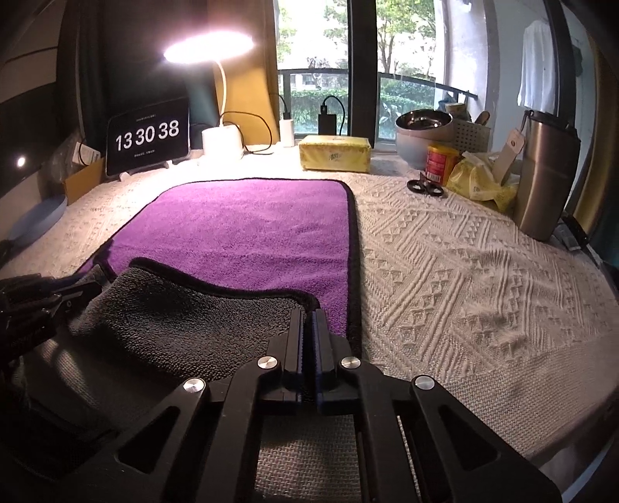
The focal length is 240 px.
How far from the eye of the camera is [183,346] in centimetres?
10.5

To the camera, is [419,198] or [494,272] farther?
[419,198]

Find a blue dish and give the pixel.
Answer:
(35, 221)

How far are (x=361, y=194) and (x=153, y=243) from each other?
26.1cm

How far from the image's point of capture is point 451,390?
97 mm

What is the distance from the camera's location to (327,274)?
6.92 inches

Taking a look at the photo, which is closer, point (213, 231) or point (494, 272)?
point (494, 272)

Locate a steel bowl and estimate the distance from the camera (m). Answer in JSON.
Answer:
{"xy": [424, 120], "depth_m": 0.393}

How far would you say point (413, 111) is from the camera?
1.327 ft

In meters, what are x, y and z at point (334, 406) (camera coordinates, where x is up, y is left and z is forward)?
(-0.048, -0.009, 0.063)

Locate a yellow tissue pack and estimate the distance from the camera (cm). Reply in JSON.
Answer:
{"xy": [335, 153], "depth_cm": 36.9}

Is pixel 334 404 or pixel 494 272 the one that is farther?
pixel 494 272

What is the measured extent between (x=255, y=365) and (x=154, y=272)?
0.310 ft

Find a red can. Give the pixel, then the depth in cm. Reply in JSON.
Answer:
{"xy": [439, 163], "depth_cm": 32.2}

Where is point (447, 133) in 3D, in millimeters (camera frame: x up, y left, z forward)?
(216, -255, 336)

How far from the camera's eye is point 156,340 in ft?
0.34

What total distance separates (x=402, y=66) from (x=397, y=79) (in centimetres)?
22.9

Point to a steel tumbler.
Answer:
[546, 174]

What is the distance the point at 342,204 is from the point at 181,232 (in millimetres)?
184

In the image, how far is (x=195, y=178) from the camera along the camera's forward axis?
392 millimetres

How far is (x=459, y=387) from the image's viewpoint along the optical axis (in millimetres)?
98

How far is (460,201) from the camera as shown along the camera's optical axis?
0.29 m

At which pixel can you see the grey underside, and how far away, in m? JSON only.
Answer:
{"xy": [186, 317], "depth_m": 0.120}
